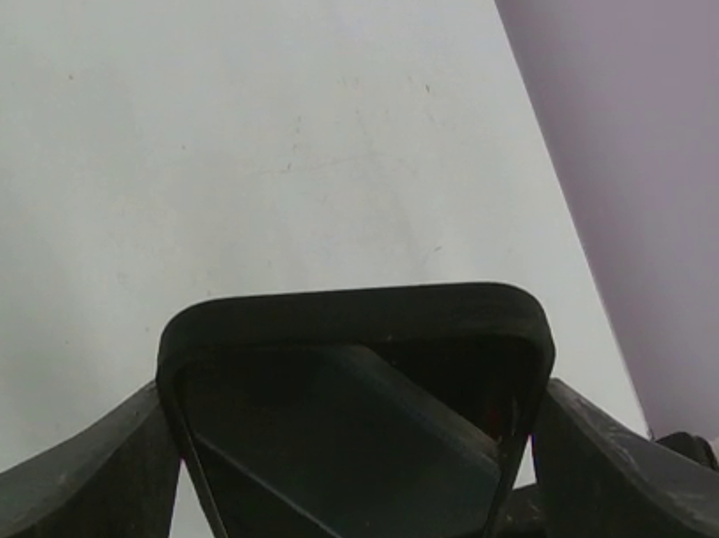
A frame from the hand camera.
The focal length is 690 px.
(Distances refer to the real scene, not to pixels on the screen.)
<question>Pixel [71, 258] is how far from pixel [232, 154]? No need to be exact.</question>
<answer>0.14 m.</answer>
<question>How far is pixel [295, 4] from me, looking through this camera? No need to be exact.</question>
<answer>0.58 m.</answer>
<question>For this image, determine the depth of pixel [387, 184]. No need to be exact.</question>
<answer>0.59 m.</answer>
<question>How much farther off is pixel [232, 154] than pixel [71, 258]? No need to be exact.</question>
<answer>0.09 m.</answer>
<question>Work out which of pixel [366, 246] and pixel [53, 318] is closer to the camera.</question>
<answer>Pixel [53, 318].</answer>
